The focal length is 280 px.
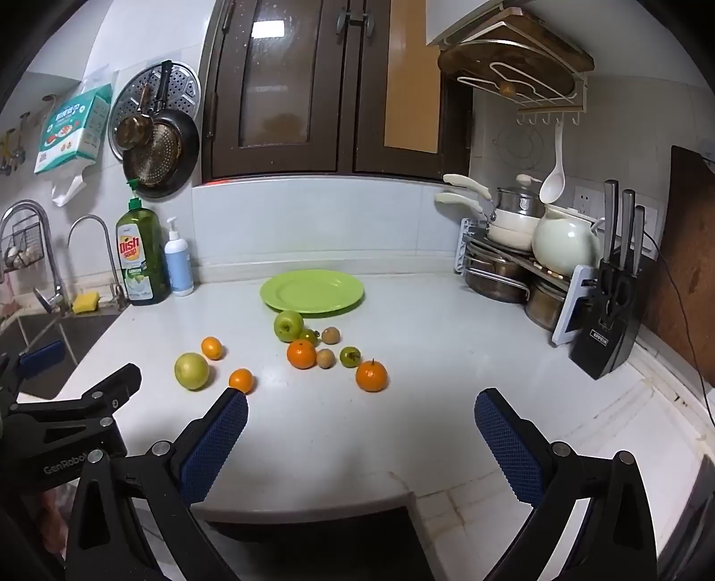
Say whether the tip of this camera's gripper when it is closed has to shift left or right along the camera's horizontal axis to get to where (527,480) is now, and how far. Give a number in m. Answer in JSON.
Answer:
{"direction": "right", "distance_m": 0.051}

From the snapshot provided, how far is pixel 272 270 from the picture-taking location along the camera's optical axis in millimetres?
670

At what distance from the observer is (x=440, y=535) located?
0.17 metres

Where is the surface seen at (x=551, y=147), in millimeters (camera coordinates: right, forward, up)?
(472, 473, 397)

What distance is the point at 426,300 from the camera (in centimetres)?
61.1

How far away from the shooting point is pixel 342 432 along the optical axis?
0.939 feet

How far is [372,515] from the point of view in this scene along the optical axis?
21.3cm

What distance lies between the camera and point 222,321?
0.48 meters

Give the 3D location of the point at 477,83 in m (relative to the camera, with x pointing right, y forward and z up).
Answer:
(0.313, 0.509, 0.605)

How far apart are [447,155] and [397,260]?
1.190 feet

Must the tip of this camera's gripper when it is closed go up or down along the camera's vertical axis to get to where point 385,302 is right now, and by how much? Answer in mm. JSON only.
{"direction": "up", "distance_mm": 48}

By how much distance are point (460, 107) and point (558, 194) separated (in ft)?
1.35

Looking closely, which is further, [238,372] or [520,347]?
[520,347]

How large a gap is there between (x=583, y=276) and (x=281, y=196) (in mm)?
669

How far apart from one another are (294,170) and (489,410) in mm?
714

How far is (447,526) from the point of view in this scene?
0.597 feet

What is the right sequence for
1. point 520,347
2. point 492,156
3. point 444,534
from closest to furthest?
point 444,534 → point 520,347 → point 492,156

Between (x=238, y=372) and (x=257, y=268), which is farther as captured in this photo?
(x=257, y=268)

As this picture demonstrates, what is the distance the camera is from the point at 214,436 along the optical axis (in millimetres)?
78

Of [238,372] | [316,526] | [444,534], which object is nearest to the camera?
[444,534]

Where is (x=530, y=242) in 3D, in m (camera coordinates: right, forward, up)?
(0.396, 0.544, 0.151)

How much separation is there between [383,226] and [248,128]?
456 millimetres

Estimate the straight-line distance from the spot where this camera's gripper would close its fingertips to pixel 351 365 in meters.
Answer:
0.26

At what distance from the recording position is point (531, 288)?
54.9 cm

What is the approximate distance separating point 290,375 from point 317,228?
417mm

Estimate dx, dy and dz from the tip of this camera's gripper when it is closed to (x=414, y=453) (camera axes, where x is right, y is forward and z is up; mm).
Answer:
(56, 134, -120)

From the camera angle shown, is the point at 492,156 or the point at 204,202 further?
the point at 492,156
